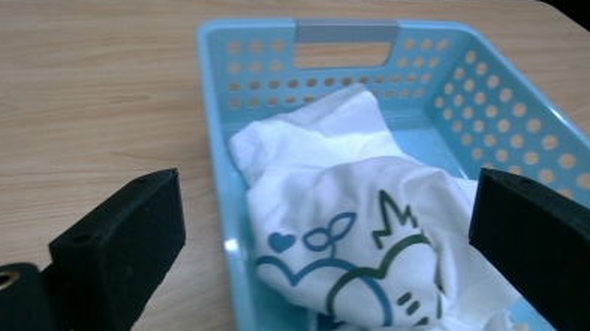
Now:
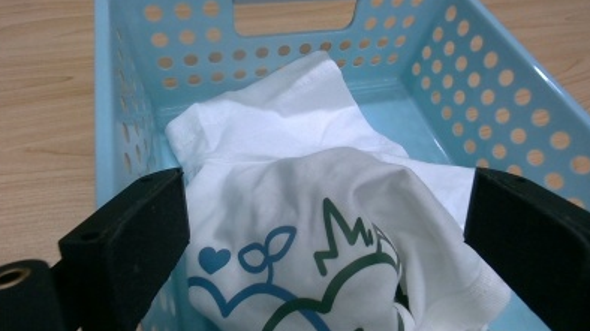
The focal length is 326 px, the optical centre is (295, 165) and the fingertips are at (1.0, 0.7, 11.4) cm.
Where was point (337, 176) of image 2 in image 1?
[389, 174]
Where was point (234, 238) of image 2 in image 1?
[298, 225]
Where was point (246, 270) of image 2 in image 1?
[311, 249]
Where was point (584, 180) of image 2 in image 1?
out of view
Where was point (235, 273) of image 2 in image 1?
[301, 251]
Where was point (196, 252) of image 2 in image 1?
[265, 236]
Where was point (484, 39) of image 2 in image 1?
[499, 78]
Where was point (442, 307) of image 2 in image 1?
[471, 294]
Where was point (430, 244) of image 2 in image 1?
[460, 239]
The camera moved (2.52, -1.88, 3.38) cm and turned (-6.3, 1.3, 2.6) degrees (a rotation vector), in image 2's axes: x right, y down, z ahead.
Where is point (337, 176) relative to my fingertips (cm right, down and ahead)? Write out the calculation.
Match in image 1: (389, 174)
Lens distortion: small
Corrected for the turn = (389, 174) rotated by (6.3, -1.3, -2.6) degrees = (381, 134)
Parallax in x = 381 − 337 = 44 px
Pixels from centre = 381 − 295 = 86 px
Depth = (focal length × move right − pixels from centre × move ahead) ÷ parallax = (326 × 2.52 − 86 × 3.38) ÷ 44 = (821.52 − 290.68) ÷ 44 = 530.84 ÷ 44 = 12.1 cm
Right of the camera = (x − centre x) × depth ÷ focal length = (337 − 295) × 12.1 ÷ 326 = 1.6 cm
Down from the camera = (y − centre y) × depth ÷ focal length = (176 − 165) × 12.1 ÷ 326 = 0.4 cm
Offset = (right, down, depth) − fingertips = (1.6, 0.4, 12.1) − (1.0, 0.7, 11.4) = (0.6, -0.3, 0.7) cm
Between the fingers? maybe
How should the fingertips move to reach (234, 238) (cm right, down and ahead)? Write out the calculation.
Match in image 1: (298, 225)
Lens distortion: small
Corrected for the turn = (298, 225) rotated by (6.3, -1.3, -2.6) degrees = (292, 189)
Parallax in x = 292 − 234 = 58 px
Pixels from centre = 292 − 295 = -3 px
Depth = (focal length × move right − pixels from centre × move ahead) ÷ parallax = (326 × 2.52 − (-3) × 3.38) ÷ 58 = (821.52 − (-10.14)) ÷ 58 = 831.66 ÷ 58 = 14.3 cm
Right of the camera = (x − centre x) × depth ÷ focal length = (234 − 295) × 14.3 ÷ 326 = -2.7 cm
Down from the camera = (y − centre y) × depth ÷ focal length = (238 − 165) × 14.3 ÷ 326 = 3.2 cm
Offset = (right, down, depth) − fingertips = (-2.7, 3.2, 14.3) − (1.0, 0.7, 11.4) = (-3.7, 2.5, 2.9) cm
Between the fingers? no
